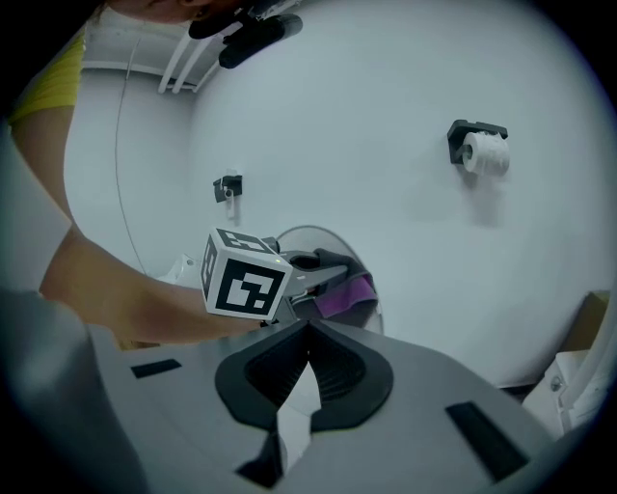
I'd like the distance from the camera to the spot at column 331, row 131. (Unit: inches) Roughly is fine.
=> 18 inches
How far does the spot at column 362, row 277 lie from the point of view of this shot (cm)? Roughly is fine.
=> 22 centimetres
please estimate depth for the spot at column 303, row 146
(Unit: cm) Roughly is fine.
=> 52 centimetres
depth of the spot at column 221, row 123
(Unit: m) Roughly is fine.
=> 0.79 metres
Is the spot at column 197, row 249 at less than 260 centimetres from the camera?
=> Yes
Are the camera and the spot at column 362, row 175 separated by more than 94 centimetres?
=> No
